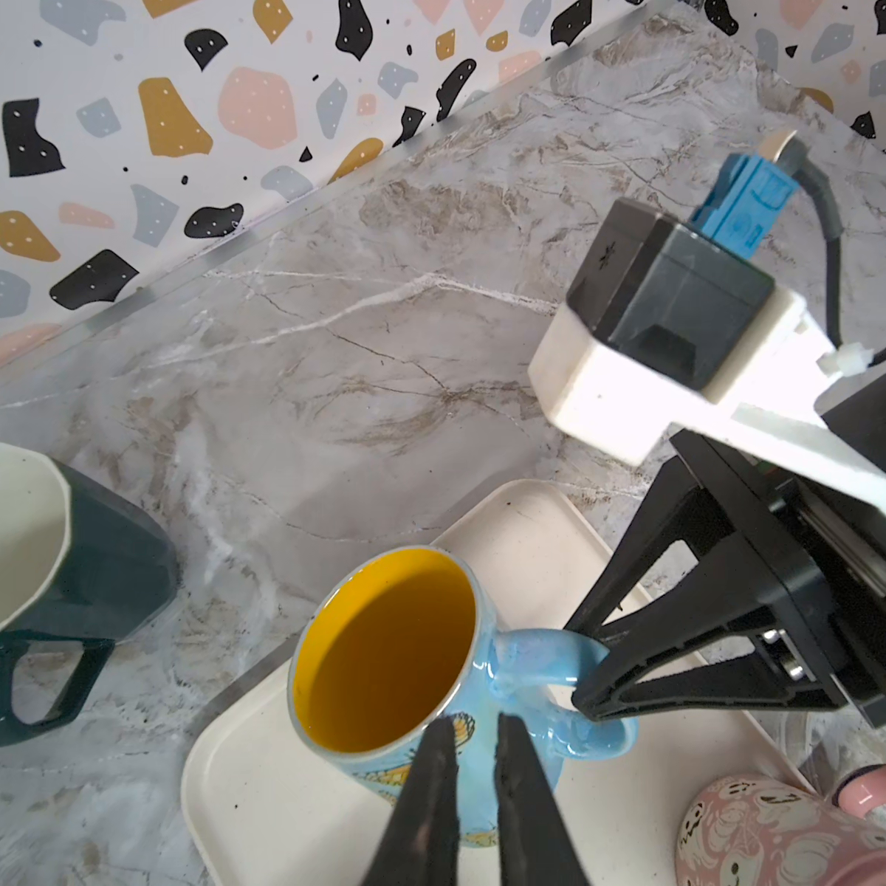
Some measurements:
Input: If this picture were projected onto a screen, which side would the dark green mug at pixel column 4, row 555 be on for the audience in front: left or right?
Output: left
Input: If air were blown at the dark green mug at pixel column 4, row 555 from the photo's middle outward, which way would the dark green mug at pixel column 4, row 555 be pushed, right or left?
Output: left
